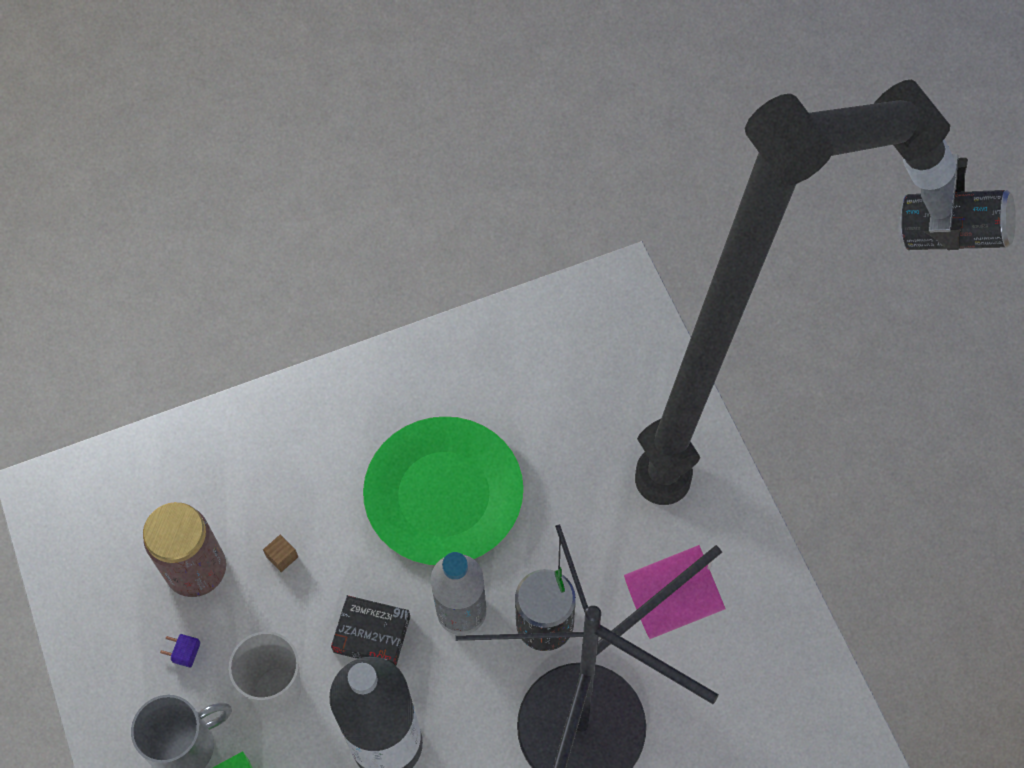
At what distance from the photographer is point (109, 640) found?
201.2cm

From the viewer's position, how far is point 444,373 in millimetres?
2170

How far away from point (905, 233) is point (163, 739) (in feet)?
3.57

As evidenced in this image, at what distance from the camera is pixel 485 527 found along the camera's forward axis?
2.06 m

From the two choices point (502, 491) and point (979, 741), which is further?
point (979, 741)

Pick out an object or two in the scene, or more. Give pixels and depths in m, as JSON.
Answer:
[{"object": "can", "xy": [544, 608], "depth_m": 1.907}, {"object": "bottle", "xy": [376, 714], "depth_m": 1.704}]

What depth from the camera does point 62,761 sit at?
2.75 m

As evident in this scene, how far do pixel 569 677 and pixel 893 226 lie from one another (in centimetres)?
157.5

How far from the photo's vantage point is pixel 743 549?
205.2 cm

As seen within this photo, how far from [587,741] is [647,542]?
27.7 cm

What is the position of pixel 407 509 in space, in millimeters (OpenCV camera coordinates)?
(-138, 166, 2079)

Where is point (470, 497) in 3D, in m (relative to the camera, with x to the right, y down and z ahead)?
(-0.055, 0.150, 2.085)

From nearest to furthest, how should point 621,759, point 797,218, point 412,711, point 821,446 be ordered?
point 412,711
point 621,759
point 821,446
point 797,218

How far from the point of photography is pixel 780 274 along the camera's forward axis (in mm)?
3154

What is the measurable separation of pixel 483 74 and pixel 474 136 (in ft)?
0.53

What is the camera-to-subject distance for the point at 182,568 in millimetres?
1931

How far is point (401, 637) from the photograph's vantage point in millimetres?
1981

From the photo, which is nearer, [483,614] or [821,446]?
[483,614]
